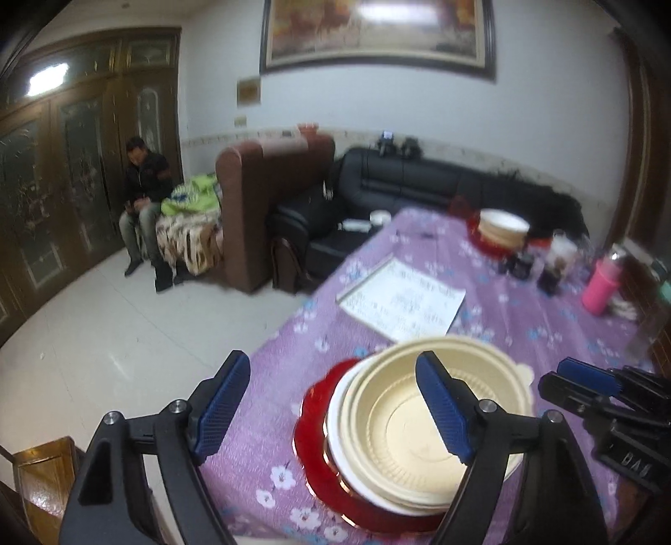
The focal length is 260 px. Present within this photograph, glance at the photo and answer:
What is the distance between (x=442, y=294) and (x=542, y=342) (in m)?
0.213

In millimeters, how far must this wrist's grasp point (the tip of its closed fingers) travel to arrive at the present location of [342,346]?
201

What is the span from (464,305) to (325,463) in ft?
1.173

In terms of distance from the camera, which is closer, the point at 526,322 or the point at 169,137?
the point at 526,322

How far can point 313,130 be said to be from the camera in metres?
1.546

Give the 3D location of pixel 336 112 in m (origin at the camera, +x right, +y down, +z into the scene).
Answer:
(0.025, -1.286, 1.633)

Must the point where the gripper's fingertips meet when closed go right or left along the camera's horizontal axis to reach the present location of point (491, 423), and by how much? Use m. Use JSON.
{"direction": "right", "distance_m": 0.048}

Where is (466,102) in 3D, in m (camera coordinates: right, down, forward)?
(0.874, -1.185, 1.207)

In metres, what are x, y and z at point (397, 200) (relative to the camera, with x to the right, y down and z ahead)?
(0.399, -0.513, 1.494)

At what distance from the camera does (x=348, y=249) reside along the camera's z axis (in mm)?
1283

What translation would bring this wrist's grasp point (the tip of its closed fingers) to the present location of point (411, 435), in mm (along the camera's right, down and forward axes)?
(62, 85, 41)

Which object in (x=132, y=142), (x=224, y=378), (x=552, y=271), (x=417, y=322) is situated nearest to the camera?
(x=224, y=378)

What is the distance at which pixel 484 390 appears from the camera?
16.9 cm

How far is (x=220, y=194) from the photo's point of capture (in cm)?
121.3

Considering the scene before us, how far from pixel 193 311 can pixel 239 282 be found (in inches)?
13.30

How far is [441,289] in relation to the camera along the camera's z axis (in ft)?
1.449

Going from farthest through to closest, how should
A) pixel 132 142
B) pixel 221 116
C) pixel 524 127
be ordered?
1. pixel 221 116
2. pixel 132 142
3. pixel 524 127

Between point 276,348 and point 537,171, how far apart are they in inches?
74.75

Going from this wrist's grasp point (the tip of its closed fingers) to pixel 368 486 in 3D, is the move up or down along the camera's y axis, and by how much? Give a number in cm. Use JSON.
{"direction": "down", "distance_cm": 8.2}

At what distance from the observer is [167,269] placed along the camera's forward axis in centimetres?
165.0

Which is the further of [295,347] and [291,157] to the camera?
[291,157]

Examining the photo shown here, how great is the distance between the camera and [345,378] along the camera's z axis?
7.24 inches

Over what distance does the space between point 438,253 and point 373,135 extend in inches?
57.35

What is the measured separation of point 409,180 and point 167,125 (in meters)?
2.687

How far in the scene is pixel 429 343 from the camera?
0.200 m

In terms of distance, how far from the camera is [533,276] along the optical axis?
20.14 inches

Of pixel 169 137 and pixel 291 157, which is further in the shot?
pixel 169 137
